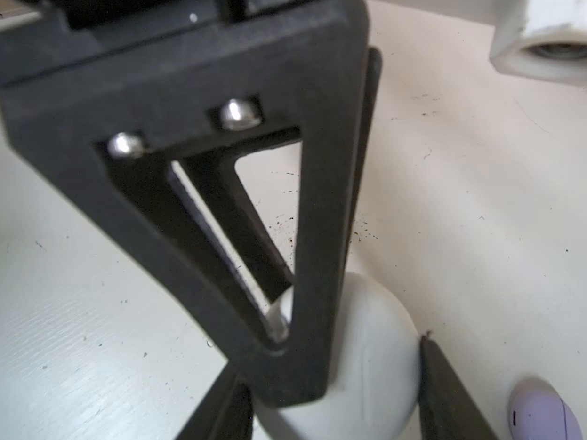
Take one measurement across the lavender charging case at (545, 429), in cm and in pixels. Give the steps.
Real size: about 4.9 cm
Opposite edges: (510, 429), (580, 429)
Size in pixels = 580 - 510 = 70 px
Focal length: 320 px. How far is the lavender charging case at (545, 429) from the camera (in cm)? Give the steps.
Distance from the camera = focal length * real size / size in pixels = 320 * 4.9 / 70 = 22.4 cm
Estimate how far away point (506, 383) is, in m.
0.25
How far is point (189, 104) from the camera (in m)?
0.06
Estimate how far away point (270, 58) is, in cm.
5.2
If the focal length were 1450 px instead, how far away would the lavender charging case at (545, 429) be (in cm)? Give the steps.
Distance from the camera = focal length * real size / size in pixels = 1450 * 4.9 / 70 = 101.5 cm
